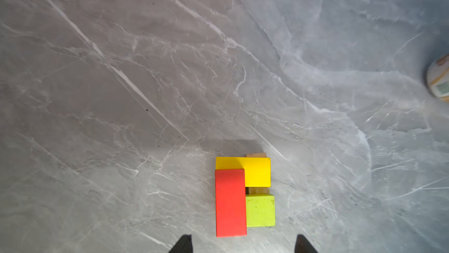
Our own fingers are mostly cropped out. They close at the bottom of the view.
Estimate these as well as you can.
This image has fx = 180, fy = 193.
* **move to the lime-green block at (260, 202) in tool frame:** Right by 20 mm, down by 49 mm, forward by 81 mm.
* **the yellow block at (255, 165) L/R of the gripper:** Right.
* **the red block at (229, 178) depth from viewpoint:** 174 mm.
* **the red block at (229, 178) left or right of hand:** Left.
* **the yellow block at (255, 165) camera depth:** 192 mm.
